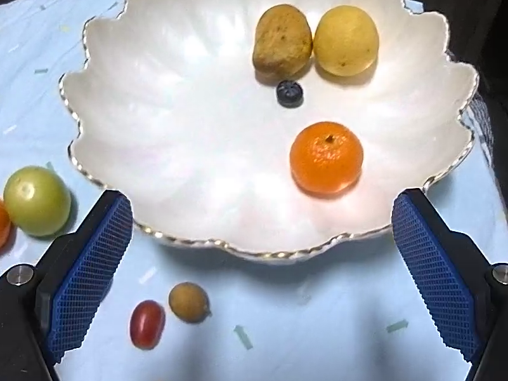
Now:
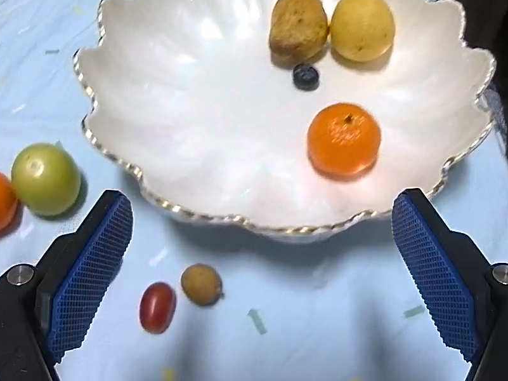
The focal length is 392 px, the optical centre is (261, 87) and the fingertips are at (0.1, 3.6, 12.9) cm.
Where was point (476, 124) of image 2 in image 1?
[458, 142]
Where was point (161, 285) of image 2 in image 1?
[150, 303]
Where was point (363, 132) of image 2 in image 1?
[344, 151]
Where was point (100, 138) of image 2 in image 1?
[85, 165]
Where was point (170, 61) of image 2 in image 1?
[155, 80]
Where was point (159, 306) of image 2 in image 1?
[149, 323]
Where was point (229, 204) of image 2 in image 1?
[212, 226]
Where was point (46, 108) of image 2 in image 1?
[36, 129]
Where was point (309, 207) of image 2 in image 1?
[292, 226]
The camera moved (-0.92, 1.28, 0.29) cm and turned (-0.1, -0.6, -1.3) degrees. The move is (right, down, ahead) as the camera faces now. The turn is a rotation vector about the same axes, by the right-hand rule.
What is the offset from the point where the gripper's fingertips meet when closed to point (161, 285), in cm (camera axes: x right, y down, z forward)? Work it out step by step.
Match in image 1: (150, 303)
Lens distortion: too large to triangulate
Depth by eye ≈ 19.2 cm
Right of the camera ≈ -5.5 cm
Down from the camera ≈ 10.9 cm
Offset = (right, down, depth) - fingertips = (-5.5, 10.9, 19.2) - (0.1, 3.6, 12.9) = (-5.6, 7.3, 6.3) cm
Between the fingers? no
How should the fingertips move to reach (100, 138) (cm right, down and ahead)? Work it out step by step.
Match in image 1: (85, 165)
Lens distortion: too large to triangulate
Depth by eye ≈ 19.6 cm
Right of the camera ≈ -8.6 cm
Down from the camera ≈ 2.7 cm
Offset = (right, down, depth) - fingertips = (-8.6, 2.7, 19.6) - (0.1, 3.6, 12.9) = (-8.7, -0.9, 6.7) cm
Between the fingers? no
